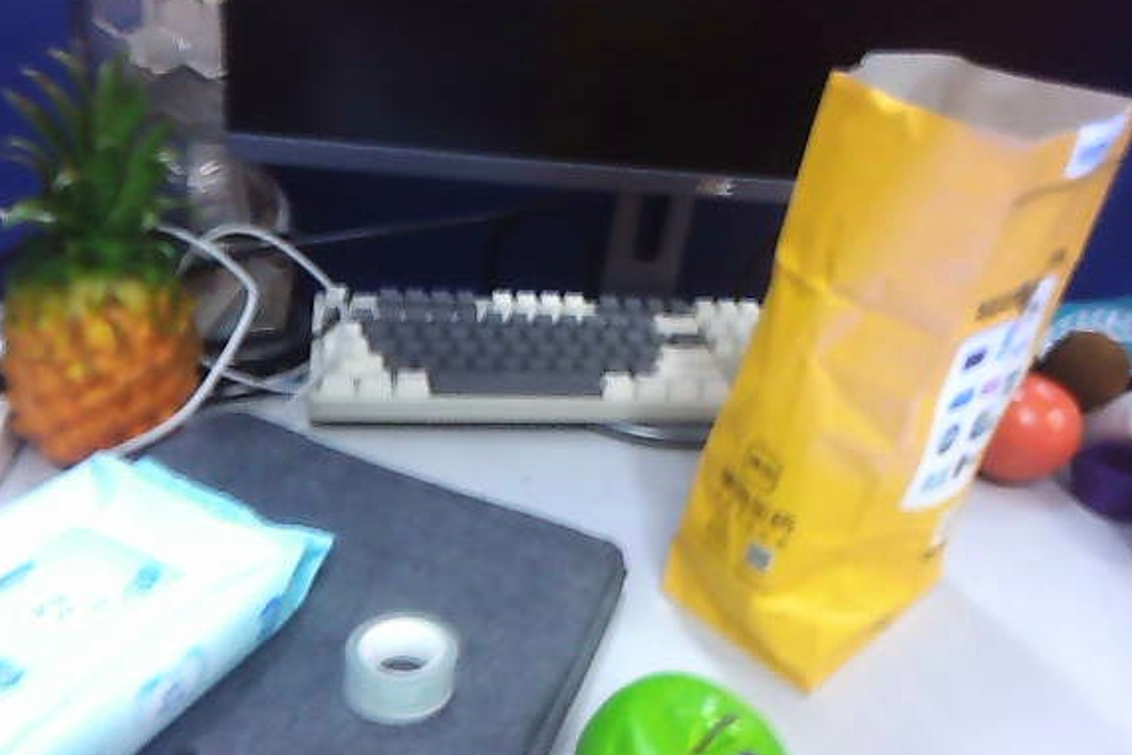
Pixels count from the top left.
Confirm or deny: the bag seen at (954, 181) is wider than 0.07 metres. Yes
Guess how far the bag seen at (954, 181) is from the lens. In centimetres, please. Roughly 31.2 centimetres
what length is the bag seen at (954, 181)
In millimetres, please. Roughly 300 millimetres
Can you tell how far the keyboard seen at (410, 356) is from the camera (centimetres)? Roughly 62.2 centimetres
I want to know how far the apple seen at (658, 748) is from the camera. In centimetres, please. Roughly 31.2 centimetres
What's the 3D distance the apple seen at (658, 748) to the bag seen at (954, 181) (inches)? Roughly 8.7 inches
